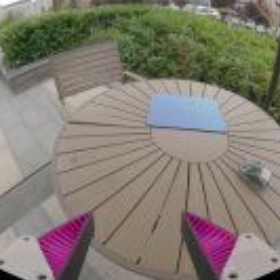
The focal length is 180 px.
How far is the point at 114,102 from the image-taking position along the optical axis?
68.5 centimetres

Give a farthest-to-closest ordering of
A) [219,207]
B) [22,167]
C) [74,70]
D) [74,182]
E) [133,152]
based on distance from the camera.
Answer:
[22,167] > [74,70] > [133,152] > [74,182] > [219,207]

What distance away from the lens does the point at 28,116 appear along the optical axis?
1982 millimetres

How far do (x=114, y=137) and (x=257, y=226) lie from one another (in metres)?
0.45

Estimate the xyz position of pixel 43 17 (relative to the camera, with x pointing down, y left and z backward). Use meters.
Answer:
(-2.191, 1.714, -2.373)

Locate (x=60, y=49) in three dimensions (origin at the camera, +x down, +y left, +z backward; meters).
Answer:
(-1.730, 1.512, -2.959)

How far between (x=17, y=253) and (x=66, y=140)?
47.6cm

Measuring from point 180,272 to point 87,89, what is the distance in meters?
1.12

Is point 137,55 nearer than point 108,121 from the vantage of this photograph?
No

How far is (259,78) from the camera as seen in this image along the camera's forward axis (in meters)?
1.43

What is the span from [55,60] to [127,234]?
41.88 inches

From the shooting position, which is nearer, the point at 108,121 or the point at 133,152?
the point at 133,152

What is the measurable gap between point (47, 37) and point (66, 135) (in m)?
3.11

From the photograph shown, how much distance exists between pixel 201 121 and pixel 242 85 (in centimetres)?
131.6

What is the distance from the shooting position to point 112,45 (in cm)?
115.6

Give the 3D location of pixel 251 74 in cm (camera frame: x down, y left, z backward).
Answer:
(-64.7, -109.3, -148.2)

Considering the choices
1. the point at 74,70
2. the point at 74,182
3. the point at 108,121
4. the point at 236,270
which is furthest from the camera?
the point at 74,70

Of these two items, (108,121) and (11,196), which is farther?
(11,196)

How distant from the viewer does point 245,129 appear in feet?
1.86

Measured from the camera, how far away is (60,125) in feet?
6.02

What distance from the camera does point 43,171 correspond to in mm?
1387

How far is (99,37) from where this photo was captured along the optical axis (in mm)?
2566

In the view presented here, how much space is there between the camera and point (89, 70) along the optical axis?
43.83 inches
